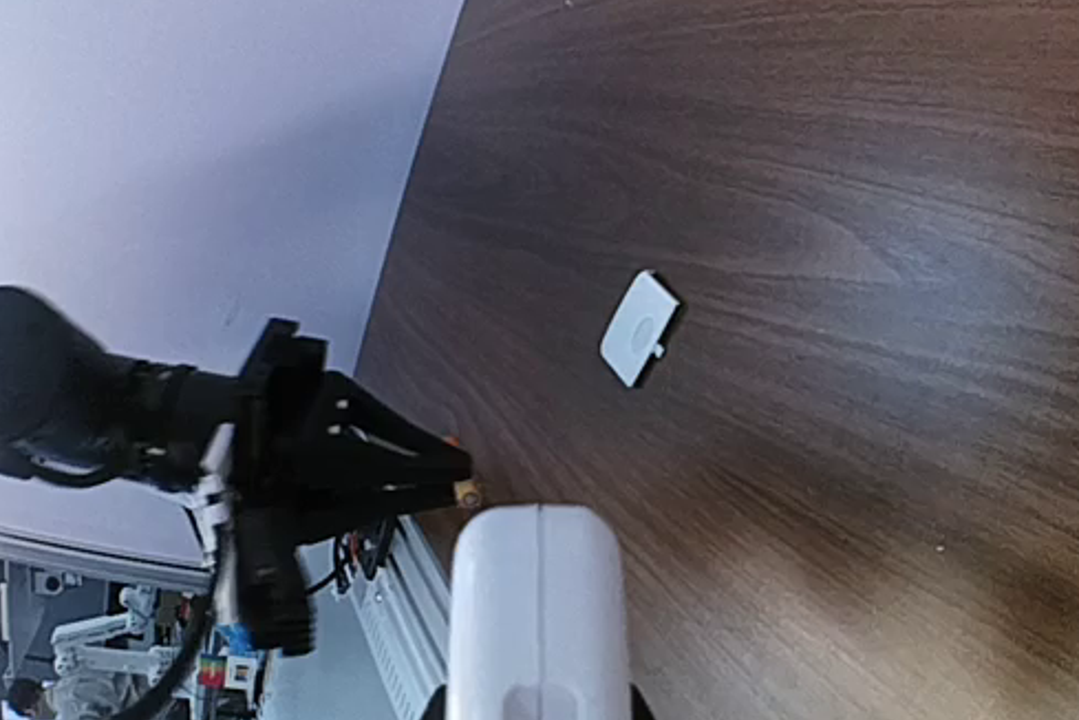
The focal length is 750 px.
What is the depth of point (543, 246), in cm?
47.1
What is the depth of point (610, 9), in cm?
45.6
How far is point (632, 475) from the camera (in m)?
0.341
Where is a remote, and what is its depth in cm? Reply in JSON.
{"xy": [638, 330], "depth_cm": 35.5}
